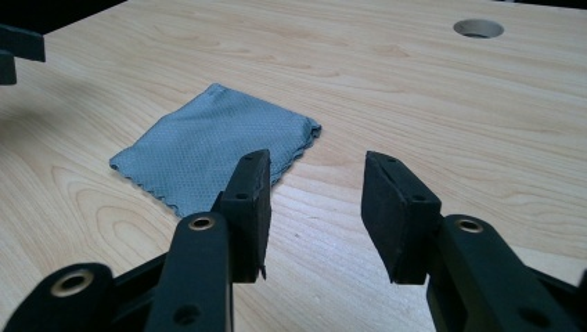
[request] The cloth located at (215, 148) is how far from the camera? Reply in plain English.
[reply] The camera is separated from the cloth located at (215, 148) by 234 millimetres.
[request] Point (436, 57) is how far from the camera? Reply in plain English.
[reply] The camera is separated from point (436, 57) by 299 millimetres.
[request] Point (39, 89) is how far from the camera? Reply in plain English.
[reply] The camera is separated from point (39, 89) by 340 millimetres.
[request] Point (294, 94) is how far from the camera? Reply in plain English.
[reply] The camera is separated from point (294, 94) by 279 millimetres.
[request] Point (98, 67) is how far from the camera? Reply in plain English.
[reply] The camera is separated from point (98, 67) by 362 millimetres.
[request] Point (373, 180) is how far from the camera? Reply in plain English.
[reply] The camera is separated from point (373, 180) by 88 millimetres.
